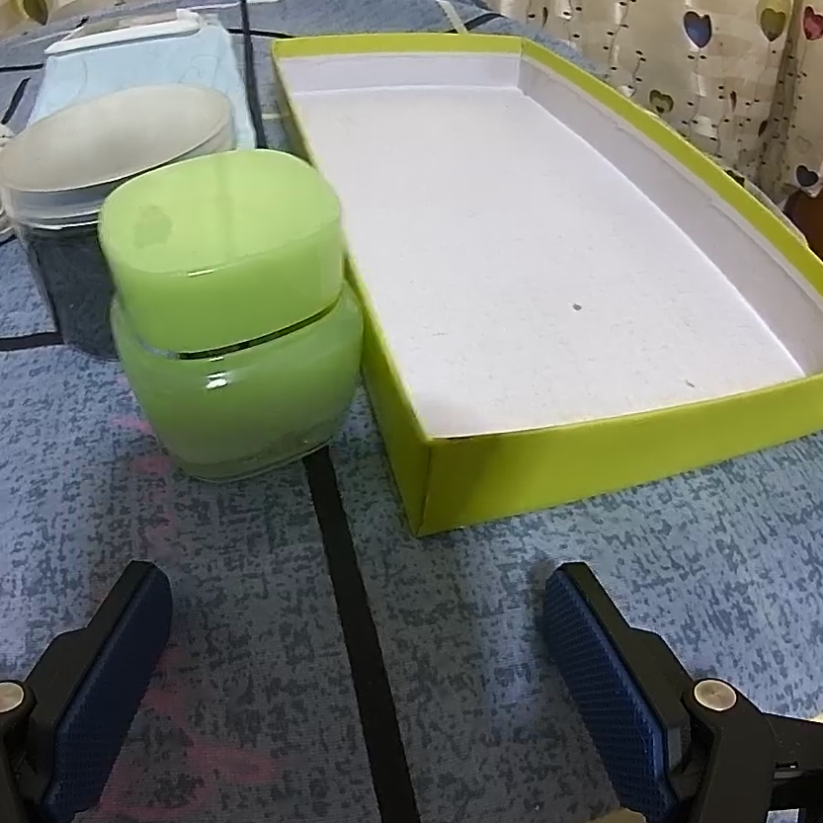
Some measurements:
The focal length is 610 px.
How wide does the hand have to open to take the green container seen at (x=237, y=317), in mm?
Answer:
~49mm
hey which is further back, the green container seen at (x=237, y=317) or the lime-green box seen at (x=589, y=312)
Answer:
The lime-green box
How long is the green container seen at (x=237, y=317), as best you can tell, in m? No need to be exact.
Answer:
~0.07m
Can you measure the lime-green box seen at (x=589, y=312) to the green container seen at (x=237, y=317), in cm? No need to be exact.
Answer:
~12cm
